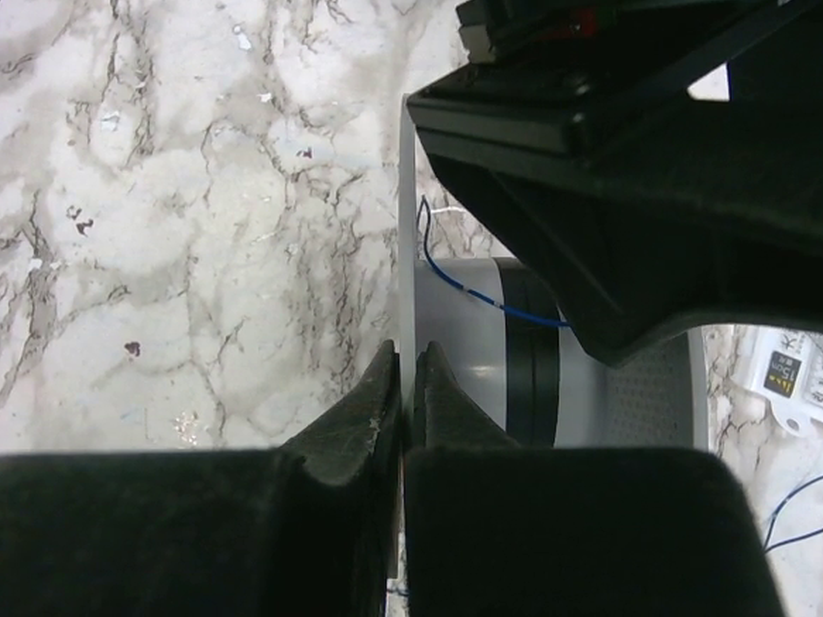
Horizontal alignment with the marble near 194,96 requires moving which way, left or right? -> left
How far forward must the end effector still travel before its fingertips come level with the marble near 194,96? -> 0.234 metres
